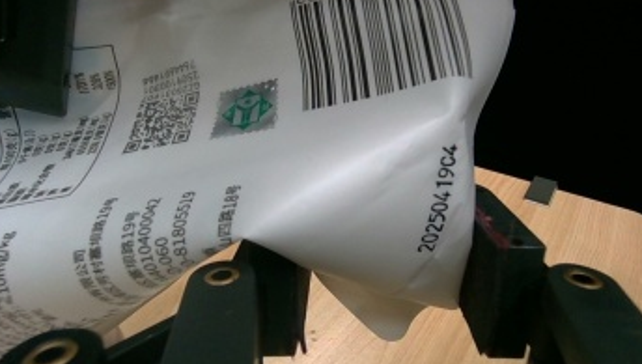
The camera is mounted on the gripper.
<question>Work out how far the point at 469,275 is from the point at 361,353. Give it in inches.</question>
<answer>Somewhere around 6.3 inches.</answer>
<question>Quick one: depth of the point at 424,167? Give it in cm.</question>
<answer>It's about 6.9 centimeters away.</answer>
